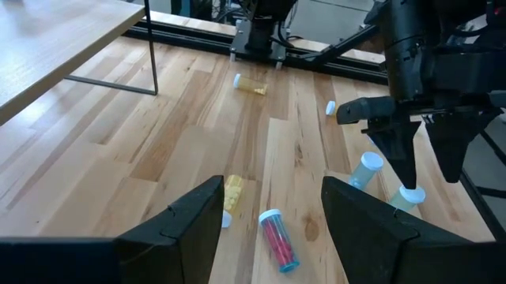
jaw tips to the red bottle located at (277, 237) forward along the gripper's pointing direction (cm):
13
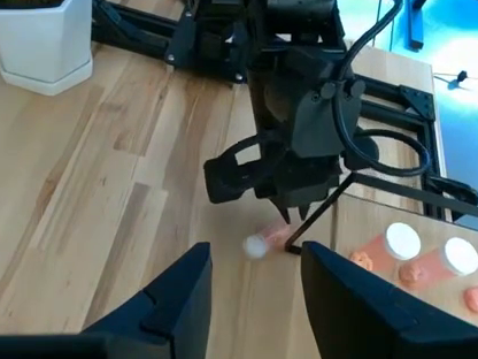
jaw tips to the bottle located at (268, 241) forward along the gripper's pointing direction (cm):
33
